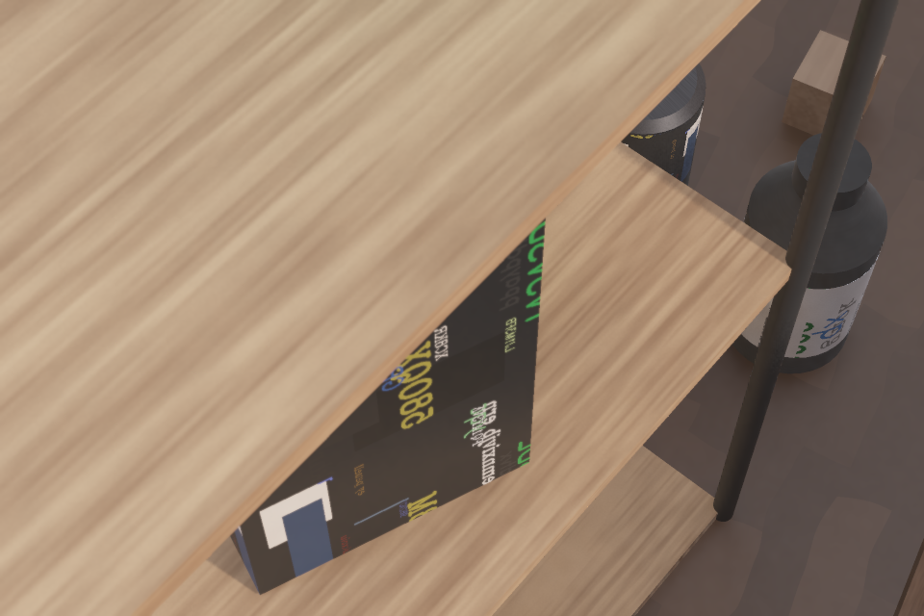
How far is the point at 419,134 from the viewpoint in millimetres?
343

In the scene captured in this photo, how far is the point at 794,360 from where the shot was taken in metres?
0.76

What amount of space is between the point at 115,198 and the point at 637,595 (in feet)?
1.39

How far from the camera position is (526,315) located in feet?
1.45

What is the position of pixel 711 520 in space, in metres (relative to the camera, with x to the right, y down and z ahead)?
(0.107, 0.091, 0.725)

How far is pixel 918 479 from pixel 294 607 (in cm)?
34.9

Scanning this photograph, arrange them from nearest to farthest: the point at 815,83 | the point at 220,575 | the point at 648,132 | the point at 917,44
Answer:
the point at 220,575
the point at 648,132
the point at 815,83
the point at 917,44

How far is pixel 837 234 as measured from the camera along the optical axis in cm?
68.8

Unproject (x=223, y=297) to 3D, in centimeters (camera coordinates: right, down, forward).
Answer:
(-4.6, -0.2, 32.3)

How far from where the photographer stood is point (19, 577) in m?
0.29

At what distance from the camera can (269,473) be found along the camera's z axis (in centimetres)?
30.4

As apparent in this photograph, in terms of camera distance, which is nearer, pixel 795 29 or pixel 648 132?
pixel 648 132

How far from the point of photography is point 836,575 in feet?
2.36

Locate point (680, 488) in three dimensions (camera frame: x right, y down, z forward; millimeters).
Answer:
(95, 78, 732)

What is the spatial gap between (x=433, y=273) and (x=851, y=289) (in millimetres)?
423

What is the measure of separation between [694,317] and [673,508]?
0.649ft

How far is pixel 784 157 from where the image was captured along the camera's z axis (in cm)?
83.1

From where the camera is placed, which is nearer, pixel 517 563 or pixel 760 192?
pixel 517 563

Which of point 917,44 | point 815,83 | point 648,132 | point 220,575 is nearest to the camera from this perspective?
point 220,575

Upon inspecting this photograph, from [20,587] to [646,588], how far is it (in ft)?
1.47

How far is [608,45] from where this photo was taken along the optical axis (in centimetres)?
35.5

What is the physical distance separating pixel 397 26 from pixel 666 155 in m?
0.35
